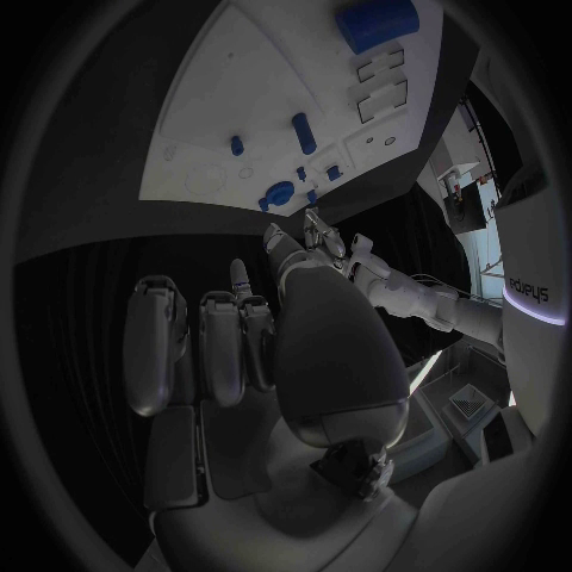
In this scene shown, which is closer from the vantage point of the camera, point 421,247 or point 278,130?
point 278,130

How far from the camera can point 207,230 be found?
1.155 ft

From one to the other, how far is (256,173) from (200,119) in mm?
134

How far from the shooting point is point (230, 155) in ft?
0.518

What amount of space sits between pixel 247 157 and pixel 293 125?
3.07 inches

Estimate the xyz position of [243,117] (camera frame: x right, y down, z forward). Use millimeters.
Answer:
(-37, -130, 119)

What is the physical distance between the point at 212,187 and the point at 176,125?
124mm

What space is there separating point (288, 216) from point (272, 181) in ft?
0.687

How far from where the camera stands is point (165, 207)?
0.204m

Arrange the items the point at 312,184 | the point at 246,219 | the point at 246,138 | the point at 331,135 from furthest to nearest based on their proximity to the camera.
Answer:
the point at 246,219 → the point at 312,184 → the point at 331,135 → the point at 246,138

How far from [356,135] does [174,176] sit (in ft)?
0.886

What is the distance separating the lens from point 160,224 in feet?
0.767

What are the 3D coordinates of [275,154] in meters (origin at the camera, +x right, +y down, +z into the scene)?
(-0.009, -0.151, 0.200)

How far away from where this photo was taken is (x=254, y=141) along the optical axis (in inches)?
5.97

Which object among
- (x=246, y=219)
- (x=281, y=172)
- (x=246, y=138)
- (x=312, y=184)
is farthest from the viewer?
(x=246, y=219)

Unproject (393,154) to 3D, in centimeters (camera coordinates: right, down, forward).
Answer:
(24.6, -23.1, 25.4)

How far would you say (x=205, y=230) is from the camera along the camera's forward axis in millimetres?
348

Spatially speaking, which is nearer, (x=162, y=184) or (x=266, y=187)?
(x=162, y=184)

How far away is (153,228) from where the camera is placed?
0.754ft

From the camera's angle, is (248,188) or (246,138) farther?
(248,188)

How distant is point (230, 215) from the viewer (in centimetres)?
33.1

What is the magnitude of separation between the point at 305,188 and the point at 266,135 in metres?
0.201

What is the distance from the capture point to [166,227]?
0.823 ft
